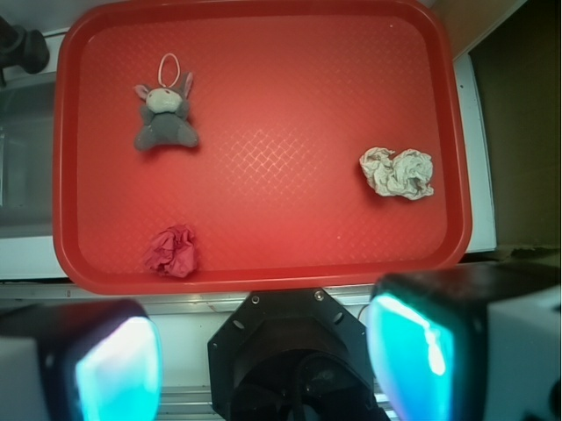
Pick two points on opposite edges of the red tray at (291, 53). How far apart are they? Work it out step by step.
Actual span ~ 41.2 cm
Opposite edges: (54, 147), (464, 147)
Span in the image = 464 - 54 = 410 px
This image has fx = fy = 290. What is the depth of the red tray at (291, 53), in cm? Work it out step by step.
Depth = focal length * actual span / span in the image = 290 * 41.2 / 410 = 29.1 cm
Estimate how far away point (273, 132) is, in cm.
29.5
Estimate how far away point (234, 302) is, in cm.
28.9
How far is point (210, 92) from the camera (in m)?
0.296
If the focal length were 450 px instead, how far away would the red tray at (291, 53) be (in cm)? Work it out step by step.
Depth = focal length * actual span / span in the image = 450 * 41.2 / 410 = 45.2 cm
